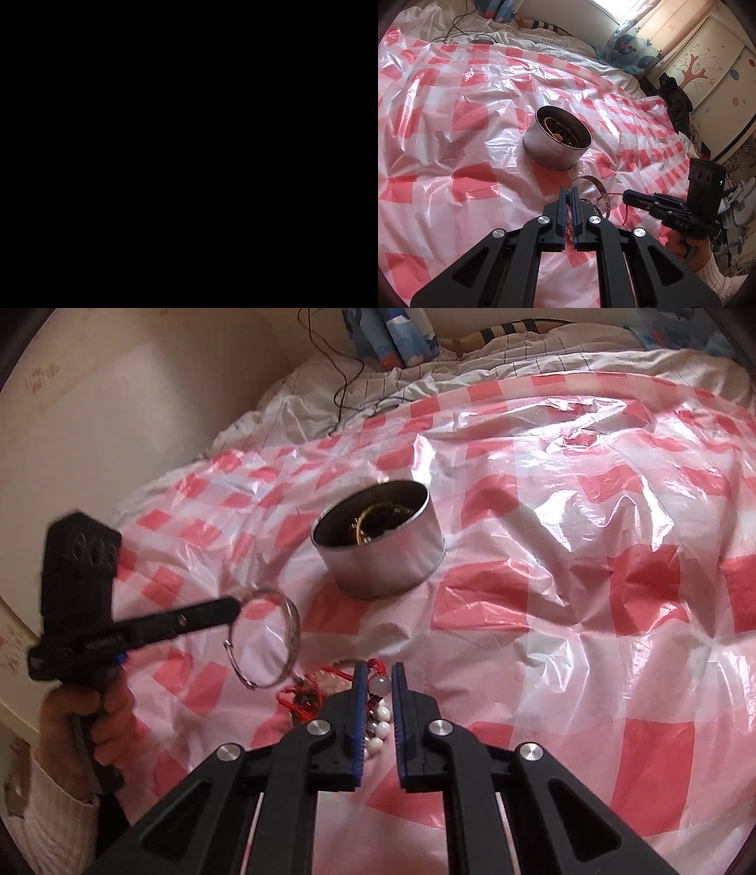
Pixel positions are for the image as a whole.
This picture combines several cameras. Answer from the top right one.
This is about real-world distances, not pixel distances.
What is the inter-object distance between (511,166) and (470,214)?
3.06 inches

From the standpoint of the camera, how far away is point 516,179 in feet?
0.549

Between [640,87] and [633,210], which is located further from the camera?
[640,87]

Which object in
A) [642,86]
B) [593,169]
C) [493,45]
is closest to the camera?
[593,169]

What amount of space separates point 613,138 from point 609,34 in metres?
1.088

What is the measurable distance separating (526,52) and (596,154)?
15.80 inches

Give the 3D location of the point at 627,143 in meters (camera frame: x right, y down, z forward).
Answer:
(0.157, -0.029, 0.350)

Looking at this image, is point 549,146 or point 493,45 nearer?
point 549,146

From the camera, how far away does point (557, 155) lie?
0.193 meters

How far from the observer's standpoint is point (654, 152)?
451 millimetres

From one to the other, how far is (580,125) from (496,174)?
16.3 cm

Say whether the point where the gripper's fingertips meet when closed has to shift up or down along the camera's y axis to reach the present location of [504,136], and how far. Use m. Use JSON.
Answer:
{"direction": "up", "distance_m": 0.059}

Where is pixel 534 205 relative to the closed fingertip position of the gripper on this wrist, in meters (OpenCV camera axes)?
(-0.038, 0.027, 0.036)

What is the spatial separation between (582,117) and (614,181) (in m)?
0.161

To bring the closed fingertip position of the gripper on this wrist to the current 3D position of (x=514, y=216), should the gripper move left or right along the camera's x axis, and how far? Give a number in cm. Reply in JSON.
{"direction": "left", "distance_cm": 5.5}

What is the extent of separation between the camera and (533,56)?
1.313 ft

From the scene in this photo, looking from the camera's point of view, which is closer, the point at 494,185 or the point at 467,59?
the point at 494,185

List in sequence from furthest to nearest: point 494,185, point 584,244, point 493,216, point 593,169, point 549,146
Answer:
1. point 593,169
2. point 549,146
3. point 494,185
4. point 493,216
5. point 584,244

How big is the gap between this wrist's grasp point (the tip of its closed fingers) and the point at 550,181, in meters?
0.068

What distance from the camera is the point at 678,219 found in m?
0.123

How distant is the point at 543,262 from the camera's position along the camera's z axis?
12.4 cm

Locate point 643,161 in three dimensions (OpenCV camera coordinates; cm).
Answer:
(23.1, 2.2, 39.1)

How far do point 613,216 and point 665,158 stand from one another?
17.45 inches

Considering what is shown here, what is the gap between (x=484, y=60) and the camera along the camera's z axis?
27.7 cm

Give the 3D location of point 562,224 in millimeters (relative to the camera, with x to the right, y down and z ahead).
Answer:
(-2, 40, 77)

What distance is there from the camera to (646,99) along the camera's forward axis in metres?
0.766

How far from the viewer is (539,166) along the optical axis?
0.657 feet
